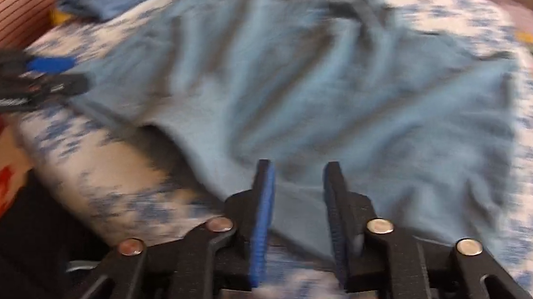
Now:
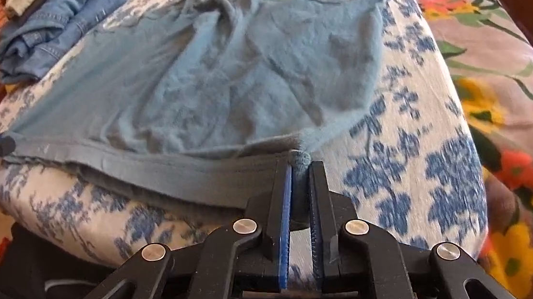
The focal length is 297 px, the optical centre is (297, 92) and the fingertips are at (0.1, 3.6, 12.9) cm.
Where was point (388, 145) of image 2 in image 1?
[521, 224]
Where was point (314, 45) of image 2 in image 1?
[458, 99]
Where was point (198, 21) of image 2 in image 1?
[336, 25]
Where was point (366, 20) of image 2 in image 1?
[506, 89]
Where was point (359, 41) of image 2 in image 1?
[504, 111]
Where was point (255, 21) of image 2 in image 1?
[397, 49]
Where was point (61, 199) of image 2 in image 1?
[139, 197]
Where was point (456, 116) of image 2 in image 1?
out of view
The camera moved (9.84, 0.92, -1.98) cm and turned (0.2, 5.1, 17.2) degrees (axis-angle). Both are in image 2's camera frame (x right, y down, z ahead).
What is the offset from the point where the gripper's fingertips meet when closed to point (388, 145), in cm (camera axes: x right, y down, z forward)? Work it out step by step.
In image 1: (521, 224)
Lens distortion: too large to triangulate
Depth: about 16.6 cm
Right of the camera: about 5.3 cm
Down from the camera: about 3.1 cm
Offset = (right, down, depth) - fingertips = (5.3, 3.1, 16.6) - (0.1, 3.6, 12.9) = (5.2, -0.5, 3.7) cm
Between the fingers? no
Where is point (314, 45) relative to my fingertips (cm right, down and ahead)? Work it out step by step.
In image 1: (458, 99)
Lens distortion: too large to triangulate
Depth: about 24.2 cm
Right of the camera = (x - centre x) * depth / focal length = (314 - 297) * 24.2 / 297 = 1.4 cm
Down from the camera = (y - centre y) * depth / focal length = (45 - 92) * 24.2 / 297 = -3.8 cm
Offset = (right, down, depth) - fingertips = (1.4, -3.8, 24.2) - (0.1, 3.6, 12.9) = (1.3, -7.4, 11.3) cm
Between the fingers? no
